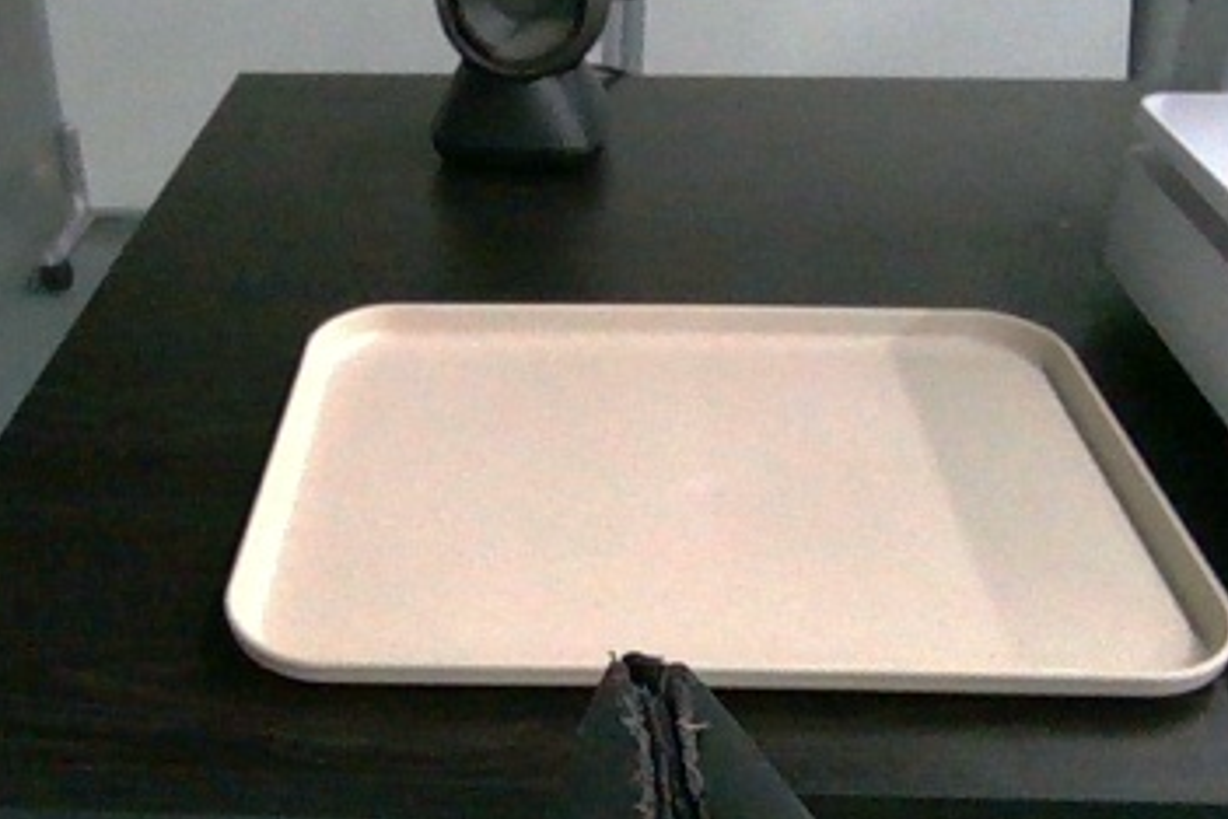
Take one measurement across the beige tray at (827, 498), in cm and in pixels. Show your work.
Real span ≈ 30.5 cm
Endpoints: (262, 489), (1168, 505)
Span in the image = sqrt((1168 - 262)^2 + (505 - 489)^2) = 906 px
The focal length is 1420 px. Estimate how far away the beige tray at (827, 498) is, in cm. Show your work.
Depth = focal length * real span / span in the image = 1420 * 30.5 / 906 = 47.8 cm
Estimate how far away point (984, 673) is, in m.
0.400
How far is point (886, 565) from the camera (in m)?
0.461
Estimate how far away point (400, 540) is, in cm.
47.8
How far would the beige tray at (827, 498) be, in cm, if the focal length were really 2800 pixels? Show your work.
Depth = focal length * real span / span in the image = 2800 * 30.5 / 906 = 94.3 cm
